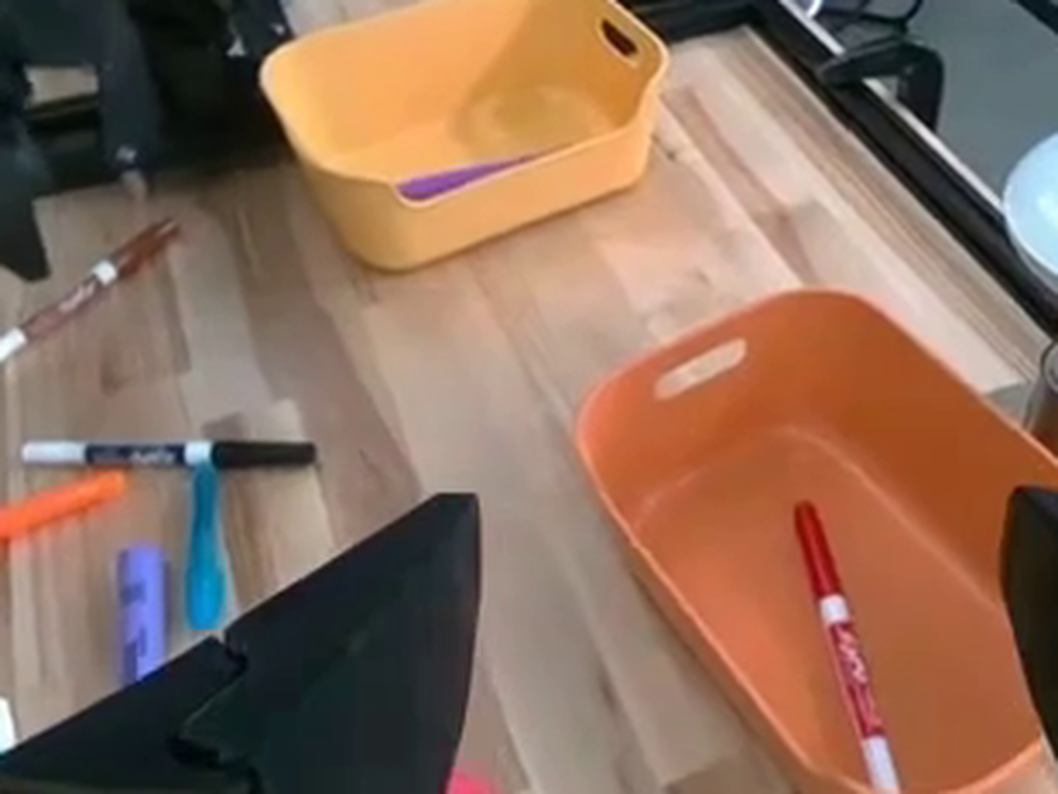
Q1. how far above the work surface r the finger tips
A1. The tips are 31.2 centimetres up.

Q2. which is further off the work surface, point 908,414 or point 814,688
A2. Point 908,414 is higher.

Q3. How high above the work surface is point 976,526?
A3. It's 2.7 centimetres up.

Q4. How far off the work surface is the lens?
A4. The camera is at 40.3 centimetres.

